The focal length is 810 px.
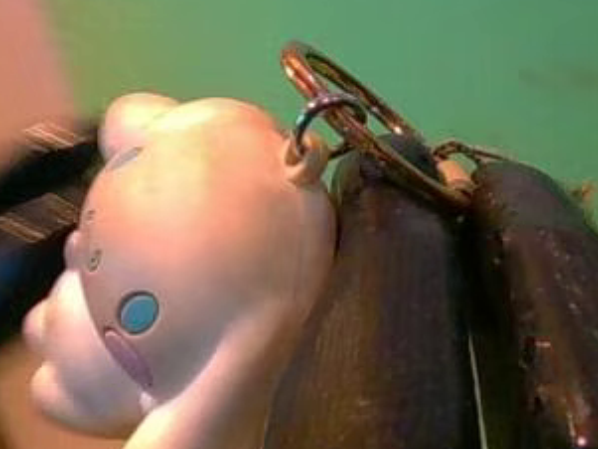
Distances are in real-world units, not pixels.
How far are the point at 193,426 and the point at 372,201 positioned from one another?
0.100 ft

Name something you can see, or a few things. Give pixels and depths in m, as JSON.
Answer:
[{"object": "keys", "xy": [354, 132], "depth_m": 0.096}]

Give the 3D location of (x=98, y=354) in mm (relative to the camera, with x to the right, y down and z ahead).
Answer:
(-23, 14, 96)

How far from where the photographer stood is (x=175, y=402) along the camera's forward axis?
92 millimetres

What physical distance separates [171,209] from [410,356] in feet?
0.126

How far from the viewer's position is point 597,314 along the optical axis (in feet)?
0.206

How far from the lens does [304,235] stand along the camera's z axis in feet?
0.301

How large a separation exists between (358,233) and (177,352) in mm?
24

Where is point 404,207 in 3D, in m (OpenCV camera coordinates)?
(0.011, -0.002, 0.088)

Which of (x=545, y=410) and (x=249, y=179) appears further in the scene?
(x=249, y=179)

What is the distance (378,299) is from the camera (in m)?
0.072

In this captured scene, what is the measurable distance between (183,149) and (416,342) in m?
0.042

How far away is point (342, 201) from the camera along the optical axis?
0.097 meters

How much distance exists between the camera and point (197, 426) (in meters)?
0.090

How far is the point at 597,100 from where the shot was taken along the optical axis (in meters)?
0.168

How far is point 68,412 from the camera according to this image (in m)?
0.100
